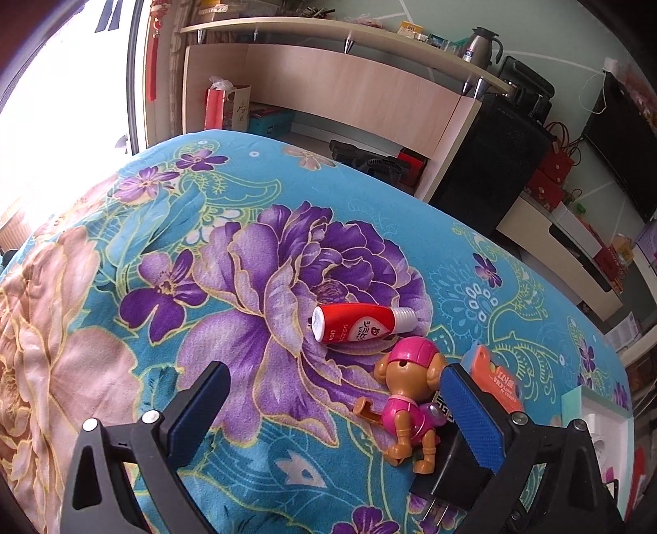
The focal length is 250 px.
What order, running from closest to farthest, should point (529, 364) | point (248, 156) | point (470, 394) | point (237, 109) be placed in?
point (470, 394), point (529, 364), point (248, 156), point (237, 109)

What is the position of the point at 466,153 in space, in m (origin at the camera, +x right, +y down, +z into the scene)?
(0.580, -0.592, 0.872)

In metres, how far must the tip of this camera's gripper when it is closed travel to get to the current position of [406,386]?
0.046

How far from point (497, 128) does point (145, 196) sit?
117.3 centimetres

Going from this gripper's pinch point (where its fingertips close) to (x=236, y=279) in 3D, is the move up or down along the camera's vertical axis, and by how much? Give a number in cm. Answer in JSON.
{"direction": "up", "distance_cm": 4.2}

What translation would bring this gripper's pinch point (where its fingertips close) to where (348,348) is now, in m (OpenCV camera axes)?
(0.010, 0.005, 0.036)

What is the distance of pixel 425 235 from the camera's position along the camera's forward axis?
0.258 metres

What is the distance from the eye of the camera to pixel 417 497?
0.110m

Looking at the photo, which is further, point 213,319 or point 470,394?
point 213,319

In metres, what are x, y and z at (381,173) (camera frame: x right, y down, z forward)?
(0.214, -0.520, 1.035)

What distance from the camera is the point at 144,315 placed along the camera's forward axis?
0.133 metres

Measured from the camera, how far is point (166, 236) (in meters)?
0.172

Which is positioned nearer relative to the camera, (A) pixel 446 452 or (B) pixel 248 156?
(A) pixel 446 452

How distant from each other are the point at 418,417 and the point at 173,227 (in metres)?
0.229

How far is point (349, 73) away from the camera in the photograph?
90.2cm

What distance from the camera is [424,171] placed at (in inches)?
45.64

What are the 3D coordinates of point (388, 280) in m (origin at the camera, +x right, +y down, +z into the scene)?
(0.046, -0.007, 0.208)

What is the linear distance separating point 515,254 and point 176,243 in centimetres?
161.3

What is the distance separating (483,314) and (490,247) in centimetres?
12.1

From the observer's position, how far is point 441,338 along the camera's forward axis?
187 mm

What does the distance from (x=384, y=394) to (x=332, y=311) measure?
6.4 centimetres

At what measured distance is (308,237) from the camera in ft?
0.704

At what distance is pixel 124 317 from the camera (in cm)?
12.6

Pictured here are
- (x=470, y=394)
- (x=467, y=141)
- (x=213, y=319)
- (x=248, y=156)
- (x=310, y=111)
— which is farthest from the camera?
(x=310, y=111)

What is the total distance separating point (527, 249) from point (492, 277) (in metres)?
1.199

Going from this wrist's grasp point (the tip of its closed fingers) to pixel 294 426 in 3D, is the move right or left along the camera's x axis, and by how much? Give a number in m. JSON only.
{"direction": "left", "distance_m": 0.021}

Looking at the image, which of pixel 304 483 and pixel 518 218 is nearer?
pixel 304 483
